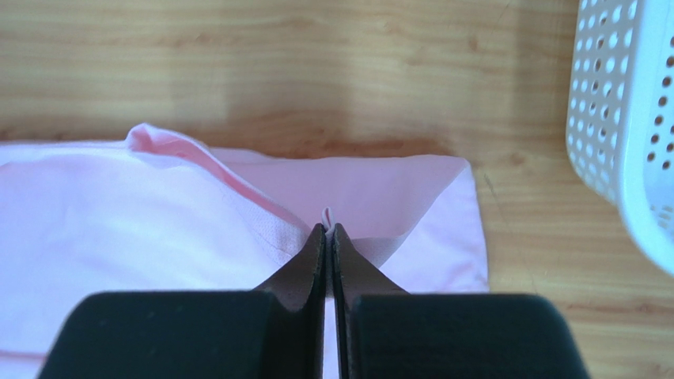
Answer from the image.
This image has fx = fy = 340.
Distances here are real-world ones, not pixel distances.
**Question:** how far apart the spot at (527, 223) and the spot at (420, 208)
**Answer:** approximately 84 millimeters

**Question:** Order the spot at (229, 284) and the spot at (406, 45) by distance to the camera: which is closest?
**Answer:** the spot at (406, 45)

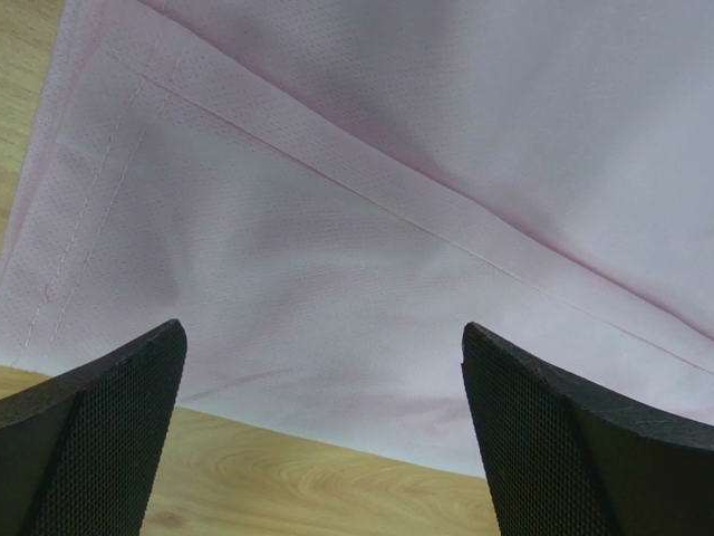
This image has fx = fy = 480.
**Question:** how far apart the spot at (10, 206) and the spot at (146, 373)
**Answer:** approximately 69 millimeters

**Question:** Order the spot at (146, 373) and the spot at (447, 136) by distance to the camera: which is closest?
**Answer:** the spot at (146, 373)

